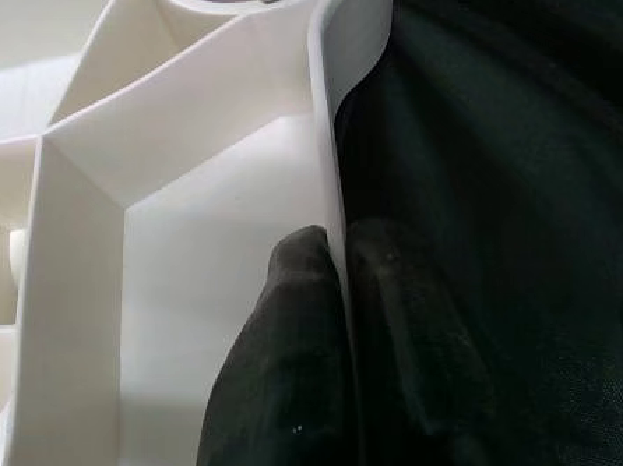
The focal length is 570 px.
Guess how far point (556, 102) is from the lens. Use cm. 12.1 cm
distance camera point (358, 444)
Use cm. 6.4 cm
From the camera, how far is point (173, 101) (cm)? 12.1 cm
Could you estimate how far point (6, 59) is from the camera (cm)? 16.2 cm
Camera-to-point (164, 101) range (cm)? 12.0 cm
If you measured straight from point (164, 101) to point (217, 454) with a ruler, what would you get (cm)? 8.3 cm
